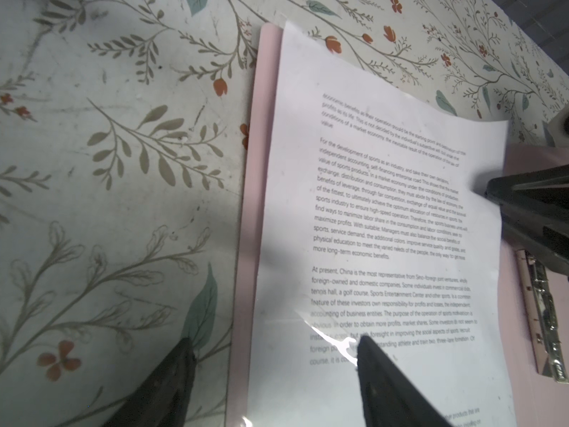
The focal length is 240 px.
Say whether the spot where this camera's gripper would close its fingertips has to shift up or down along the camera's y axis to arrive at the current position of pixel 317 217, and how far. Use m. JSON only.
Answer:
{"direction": "up", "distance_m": 0.049}

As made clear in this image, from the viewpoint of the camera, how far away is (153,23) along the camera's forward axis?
125 mm

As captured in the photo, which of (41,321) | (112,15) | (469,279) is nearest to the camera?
(41,321)

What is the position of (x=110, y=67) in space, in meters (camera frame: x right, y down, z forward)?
(-0.084, -0.065, 0.112)

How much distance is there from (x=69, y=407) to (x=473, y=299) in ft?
0.815

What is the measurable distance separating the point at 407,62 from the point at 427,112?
0.049m

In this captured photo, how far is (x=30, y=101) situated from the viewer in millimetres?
95

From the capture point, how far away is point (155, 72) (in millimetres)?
120

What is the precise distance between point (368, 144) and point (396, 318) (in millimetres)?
111

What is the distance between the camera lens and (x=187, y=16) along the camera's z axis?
13.4 cm

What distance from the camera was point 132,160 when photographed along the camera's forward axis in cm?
10.8

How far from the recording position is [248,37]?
0.490ft

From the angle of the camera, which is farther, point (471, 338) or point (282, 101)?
point (471, 338)

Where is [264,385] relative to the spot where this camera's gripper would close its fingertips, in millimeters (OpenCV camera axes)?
(-5, 26, 20)

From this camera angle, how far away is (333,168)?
6.15 inches

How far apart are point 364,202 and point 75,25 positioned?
0.177 metres

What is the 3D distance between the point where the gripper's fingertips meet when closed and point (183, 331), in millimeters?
41

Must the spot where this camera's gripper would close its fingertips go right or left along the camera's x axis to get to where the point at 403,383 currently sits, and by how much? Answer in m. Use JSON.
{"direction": "right", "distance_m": 0.039}

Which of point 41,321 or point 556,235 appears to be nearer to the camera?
point 41,321

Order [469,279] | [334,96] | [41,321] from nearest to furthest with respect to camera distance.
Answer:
[41,321]
[334,96]
[469,279]

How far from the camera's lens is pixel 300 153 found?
14.8 centimetres

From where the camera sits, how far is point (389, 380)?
0.235 ft

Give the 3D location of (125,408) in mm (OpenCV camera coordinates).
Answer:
(-42, 48, 61)

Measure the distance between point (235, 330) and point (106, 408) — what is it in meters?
0.054

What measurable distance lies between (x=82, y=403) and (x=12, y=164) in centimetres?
8.9

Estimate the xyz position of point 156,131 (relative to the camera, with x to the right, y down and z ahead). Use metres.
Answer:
(-0.063, -0.037, 0.115)

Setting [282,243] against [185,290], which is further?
[282,243]
